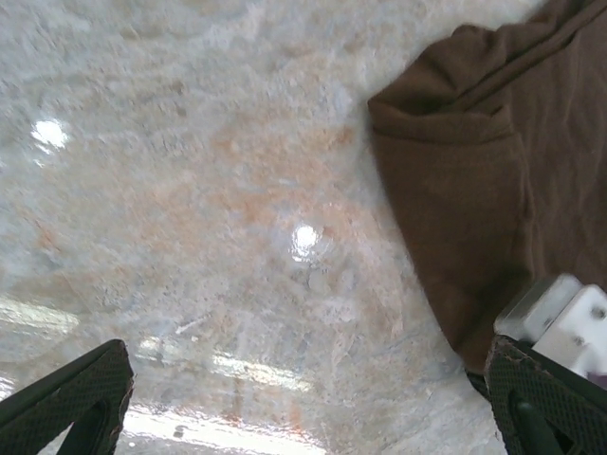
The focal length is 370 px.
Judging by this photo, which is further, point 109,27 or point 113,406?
point 109,27

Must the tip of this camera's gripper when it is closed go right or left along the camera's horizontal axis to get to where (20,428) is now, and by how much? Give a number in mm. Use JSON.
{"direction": "left", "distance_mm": 48}

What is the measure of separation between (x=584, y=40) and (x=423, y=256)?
225 millimetres

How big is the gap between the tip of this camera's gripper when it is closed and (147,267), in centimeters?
13.3

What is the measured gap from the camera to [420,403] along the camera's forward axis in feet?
0.874

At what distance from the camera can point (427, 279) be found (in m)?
0.257

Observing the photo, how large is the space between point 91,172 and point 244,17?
123mm

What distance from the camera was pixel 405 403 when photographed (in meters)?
0.261

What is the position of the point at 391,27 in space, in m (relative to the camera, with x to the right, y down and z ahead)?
(0.061, -0.140, 0.253)

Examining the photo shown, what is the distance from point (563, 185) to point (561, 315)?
0.550ft

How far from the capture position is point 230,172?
0.701 ft

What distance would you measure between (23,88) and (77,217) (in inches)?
2.58

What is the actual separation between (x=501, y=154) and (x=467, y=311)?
0.350 feet

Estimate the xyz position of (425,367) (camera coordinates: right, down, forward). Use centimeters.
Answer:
(8.9, 9.9, 26.8)

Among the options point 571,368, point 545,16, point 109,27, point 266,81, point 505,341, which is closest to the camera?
point 505,341

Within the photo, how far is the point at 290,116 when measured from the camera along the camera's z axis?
227 mm

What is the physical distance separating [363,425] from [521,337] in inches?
5.05

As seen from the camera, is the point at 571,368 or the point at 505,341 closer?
the point at 505,341

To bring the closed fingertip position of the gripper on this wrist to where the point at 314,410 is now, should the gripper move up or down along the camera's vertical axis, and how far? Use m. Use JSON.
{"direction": "down", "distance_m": 0.082}

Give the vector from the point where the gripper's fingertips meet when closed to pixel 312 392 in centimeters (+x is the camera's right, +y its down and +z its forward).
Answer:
(0.5, 7.0, 13.9)

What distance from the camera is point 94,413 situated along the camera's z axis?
0.083 meters

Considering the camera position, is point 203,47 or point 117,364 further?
point 203,47

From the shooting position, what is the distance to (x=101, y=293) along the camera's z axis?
190mm

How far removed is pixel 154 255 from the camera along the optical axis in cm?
19.9

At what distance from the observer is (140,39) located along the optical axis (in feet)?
0.640

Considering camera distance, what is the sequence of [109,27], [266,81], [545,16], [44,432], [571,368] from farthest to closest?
1. [545,16]
2. [266,81]
3. [109,27]
4. [571,368]
5. [44,432]

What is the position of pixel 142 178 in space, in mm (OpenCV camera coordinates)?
(-85, -28, 196)
